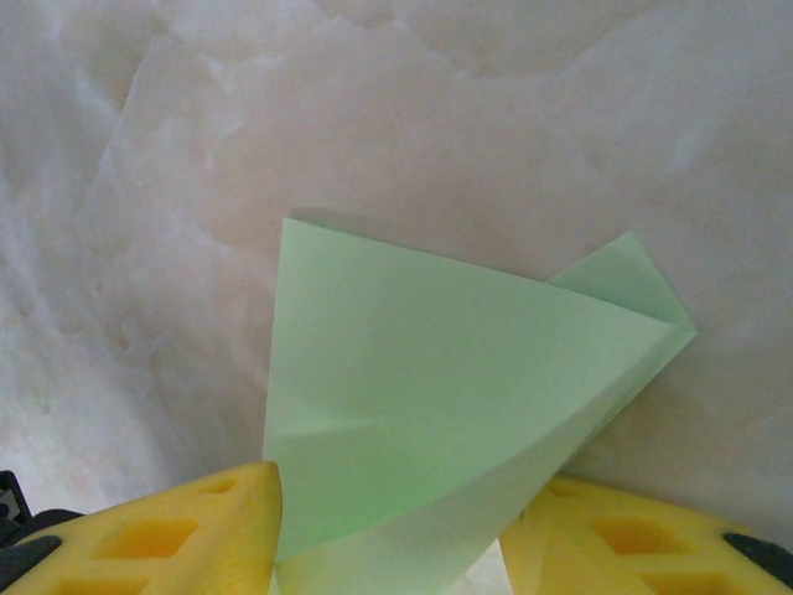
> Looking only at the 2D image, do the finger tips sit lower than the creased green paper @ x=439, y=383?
Yes.
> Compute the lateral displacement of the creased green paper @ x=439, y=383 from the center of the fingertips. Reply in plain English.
About 7 mm right, I think.
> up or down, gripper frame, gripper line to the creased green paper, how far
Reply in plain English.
Nudge it 20 mm up.
